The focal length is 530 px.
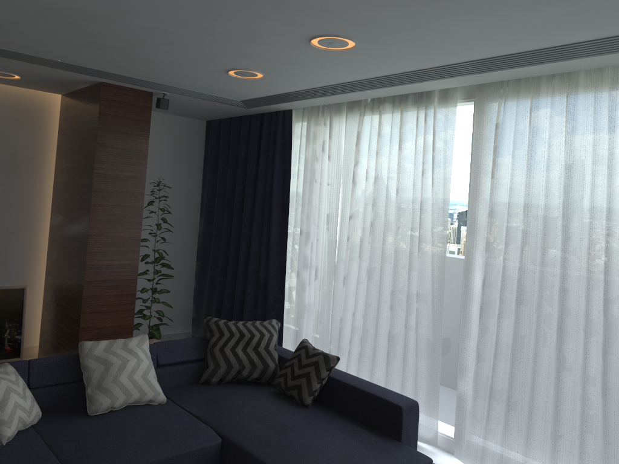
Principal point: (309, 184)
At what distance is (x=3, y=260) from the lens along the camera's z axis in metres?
4.99

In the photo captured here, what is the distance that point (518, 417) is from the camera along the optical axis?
10.8 ft

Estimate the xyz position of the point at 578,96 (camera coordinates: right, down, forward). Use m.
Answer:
(1.58, -0.52, 3.13)

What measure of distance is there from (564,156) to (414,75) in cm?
103

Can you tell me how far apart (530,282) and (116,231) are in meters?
3.24

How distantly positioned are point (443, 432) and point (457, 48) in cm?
268

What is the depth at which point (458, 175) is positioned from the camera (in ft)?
12.8

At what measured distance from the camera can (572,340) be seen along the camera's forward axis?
308cm

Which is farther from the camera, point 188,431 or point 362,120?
point 362,120

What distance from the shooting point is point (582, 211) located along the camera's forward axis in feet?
10.2

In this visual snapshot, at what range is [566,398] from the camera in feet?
10.1

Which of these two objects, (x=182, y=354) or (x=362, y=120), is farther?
(x=362, y=120)

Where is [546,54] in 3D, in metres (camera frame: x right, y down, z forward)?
(1.26, -0.69, 2.83)

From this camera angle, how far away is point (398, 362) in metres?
4.06

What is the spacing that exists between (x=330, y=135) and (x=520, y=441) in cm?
273

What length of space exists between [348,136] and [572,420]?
8.63 ft

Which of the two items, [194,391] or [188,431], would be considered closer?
[188,431]

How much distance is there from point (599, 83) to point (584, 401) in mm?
1797

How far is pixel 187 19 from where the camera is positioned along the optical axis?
2.70m

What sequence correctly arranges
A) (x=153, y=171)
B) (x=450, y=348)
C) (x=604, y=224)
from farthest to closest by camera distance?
(x=153, y=171), (x=450, y=348), (x=604, y=224)

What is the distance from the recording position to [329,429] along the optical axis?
321 centimetres

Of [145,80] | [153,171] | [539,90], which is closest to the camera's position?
[539,90]

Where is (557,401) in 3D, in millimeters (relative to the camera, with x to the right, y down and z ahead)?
(1422, 1248, 3068)
